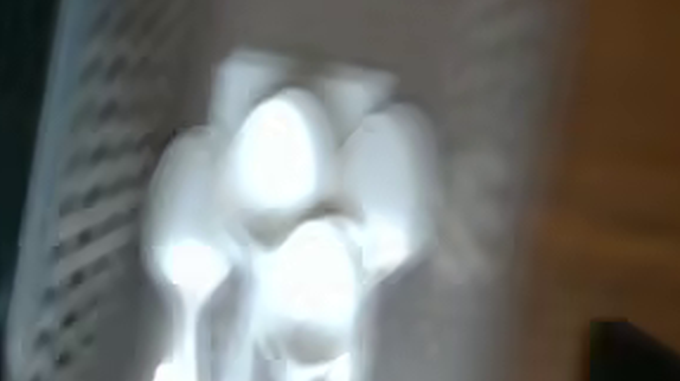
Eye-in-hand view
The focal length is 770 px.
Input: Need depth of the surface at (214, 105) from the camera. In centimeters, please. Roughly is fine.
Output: 30 centimeters
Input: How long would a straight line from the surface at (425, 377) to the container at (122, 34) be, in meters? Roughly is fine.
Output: 0.17 meters
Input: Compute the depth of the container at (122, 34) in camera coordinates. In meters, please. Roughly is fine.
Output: 0.26 meters
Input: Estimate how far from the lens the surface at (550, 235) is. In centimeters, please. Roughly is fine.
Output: 30 centimeters
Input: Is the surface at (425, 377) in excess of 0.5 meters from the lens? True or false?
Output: False
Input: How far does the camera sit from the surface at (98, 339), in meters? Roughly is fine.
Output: 0.29 meters
